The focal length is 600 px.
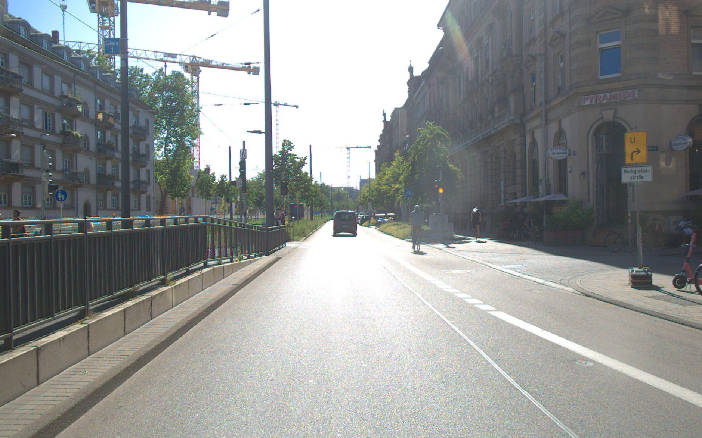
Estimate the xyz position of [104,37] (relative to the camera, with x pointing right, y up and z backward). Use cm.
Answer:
(-305, 215, -748)

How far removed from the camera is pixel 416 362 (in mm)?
6249

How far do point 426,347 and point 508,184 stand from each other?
3207cm

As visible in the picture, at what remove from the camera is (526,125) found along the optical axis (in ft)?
111

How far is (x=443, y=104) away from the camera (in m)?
58.5

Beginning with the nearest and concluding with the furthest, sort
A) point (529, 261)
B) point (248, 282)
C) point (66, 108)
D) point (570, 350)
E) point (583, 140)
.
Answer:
point (570, 350), point (248, 282), point (529, 261), point (583, 140), point (66, 108)

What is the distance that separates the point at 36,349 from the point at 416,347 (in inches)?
154

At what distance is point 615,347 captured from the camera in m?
7.01

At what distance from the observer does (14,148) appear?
46.8 metres

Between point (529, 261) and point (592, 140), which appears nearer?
point (529, 261)

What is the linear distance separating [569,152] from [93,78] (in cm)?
5029

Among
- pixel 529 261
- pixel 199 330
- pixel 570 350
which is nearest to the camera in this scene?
pixel 570 350

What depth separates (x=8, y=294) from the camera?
4680 mm

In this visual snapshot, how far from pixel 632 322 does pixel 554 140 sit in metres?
22.0

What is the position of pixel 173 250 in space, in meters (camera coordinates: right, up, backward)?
(-2.75, -0.47, -9.41)

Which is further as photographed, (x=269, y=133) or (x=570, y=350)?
(x=269, y=133)

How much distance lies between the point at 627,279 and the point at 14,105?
47733 millimetres

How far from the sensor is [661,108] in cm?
2458

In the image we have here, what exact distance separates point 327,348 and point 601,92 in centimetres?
2240

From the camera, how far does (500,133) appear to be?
124 ft

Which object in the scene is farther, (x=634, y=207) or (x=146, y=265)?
(x=634, y=207)

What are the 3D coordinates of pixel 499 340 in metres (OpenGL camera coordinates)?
(1.82, -1.42, -7.38)

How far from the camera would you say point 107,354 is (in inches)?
236
